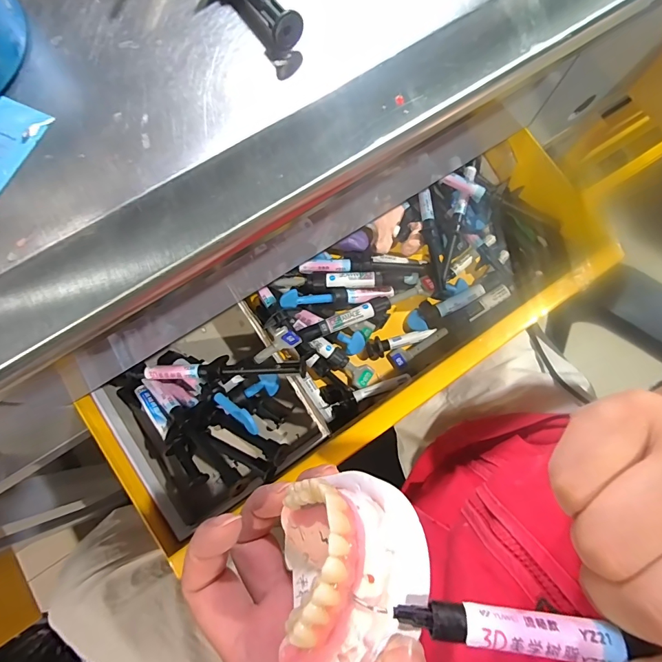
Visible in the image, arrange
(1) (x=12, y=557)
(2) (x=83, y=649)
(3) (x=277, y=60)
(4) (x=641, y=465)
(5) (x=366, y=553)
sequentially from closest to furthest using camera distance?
(4) (x=641, y=465)
(5) (x=366, y=553)
(3) (x=277, y=60)
(2) (x=83, y=649)
(1) (x=12, y=557)

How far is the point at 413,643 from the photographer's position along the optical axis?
118 millimetres

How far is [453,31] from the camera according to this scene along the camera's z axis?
0.592 ft

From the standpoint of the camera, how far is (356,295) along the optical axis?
0.324 meters

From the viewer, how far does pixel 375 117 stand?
0.176 meters

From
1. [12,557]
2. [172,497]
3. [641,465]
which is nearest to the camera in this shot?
[641,465]

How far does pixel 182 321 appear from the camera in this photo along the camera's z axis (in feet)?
1.074

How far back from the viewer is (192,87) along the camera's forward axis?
0.172 metres

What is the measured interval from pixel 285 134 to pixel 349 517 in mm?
156

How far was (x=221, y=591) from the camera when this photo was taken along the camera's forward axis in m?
0.160

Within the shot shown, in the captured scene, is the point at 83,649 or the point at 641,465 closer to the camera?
the point at 641,465

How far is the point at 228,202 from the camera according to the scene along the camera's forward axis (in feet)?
0.544

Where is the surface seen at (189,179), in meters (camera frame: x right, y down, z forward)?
(-0.059, -0.063, 0.163)

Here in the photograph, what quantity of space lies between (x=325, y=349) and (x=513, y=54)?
0.222 m

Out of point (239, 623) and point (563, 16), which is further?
point (563, 16)

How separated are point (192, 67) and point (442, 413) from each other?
35.9 centimetres

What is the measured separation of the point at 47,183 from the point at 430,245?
0.261 metres

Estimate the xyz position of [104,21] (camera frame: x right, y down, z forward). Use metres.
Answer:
(-0.104, -0.143, 0.179)

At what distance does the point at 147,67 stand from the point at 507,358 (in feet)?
1.206

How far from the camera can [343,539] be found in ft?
0.403

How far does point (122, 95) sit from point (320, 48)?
0.304ft

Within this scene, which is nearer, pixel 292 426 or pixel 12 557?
pixel 292 426

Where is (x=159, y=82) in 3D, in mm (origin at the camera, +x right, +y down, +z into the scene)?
(-76, -110, 172)
